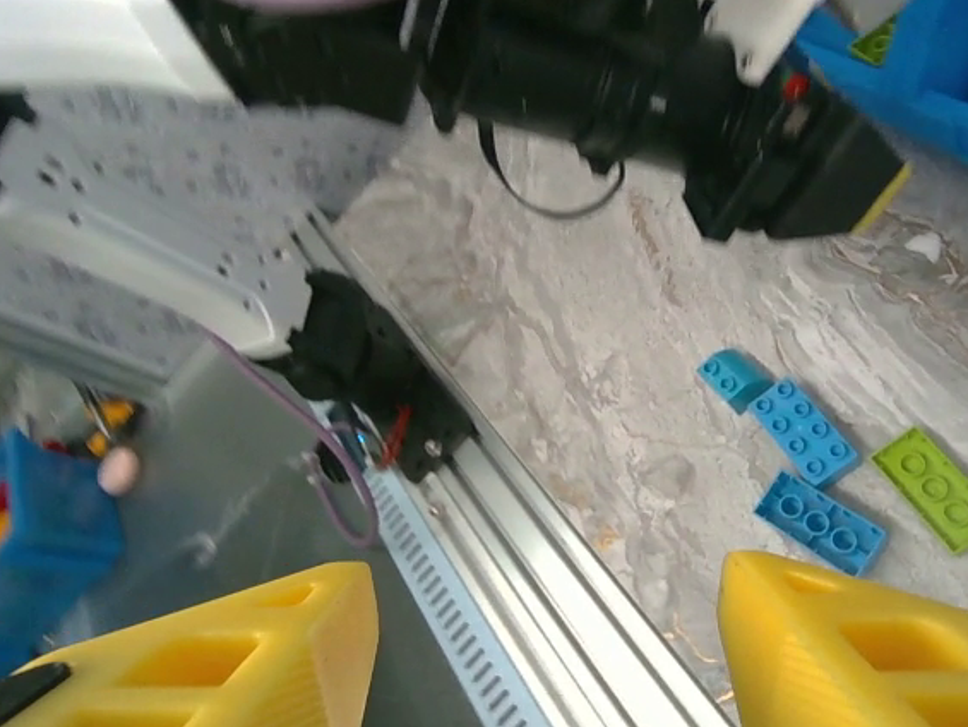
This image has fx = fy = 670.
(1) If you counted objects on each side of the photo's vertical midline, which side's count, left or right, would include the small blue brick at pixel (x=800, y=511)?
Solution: right
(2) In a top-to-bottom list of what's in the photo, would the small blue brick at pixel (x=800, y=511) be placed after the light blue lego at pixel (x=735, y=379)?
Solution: yes
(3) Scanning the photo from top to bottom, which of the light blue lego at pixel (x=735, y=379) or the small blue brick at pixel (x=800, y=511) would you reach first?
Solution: the light blue lego
